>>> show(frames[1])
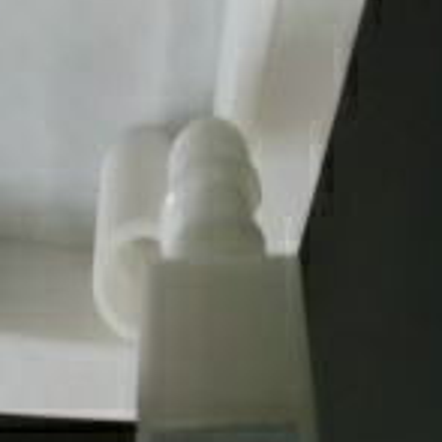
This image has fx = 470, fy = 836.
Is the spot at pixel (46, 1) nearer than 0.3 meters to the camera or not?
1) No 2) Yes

2

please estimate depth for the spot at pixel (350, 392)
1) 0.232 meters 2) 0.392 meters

1

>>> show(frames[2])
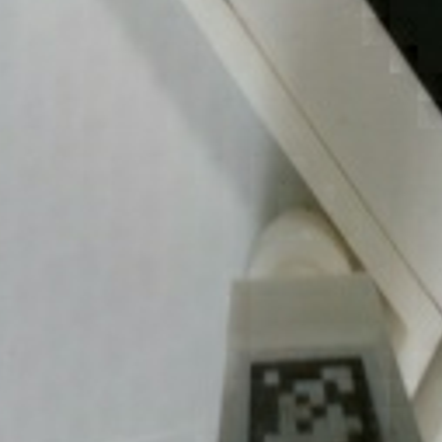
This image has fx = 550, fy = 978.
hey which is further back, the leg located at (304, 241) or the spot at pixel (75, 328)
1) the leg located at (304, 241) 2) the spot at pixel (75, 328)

2

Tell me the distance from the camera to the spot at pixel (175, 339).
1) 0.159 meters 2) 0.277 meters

1

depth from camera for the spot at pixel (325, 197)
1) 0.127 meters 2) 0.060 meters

1

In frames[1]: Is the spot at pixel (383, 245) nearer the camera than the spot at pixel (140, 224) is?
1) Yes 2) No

2

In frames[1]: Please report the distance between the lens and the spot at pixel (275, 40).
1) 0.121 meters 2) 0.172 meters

1

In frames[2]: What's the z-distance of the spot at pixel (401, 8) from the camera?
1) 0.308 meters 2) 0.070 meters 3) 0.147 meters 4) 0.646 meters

3

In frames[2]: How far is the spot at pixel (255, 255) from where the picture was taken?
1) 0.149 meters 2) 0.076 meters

1

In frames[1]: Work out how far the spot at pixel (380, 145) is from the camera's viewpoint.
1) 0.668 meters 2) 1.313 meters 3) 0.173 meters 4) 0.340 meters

3

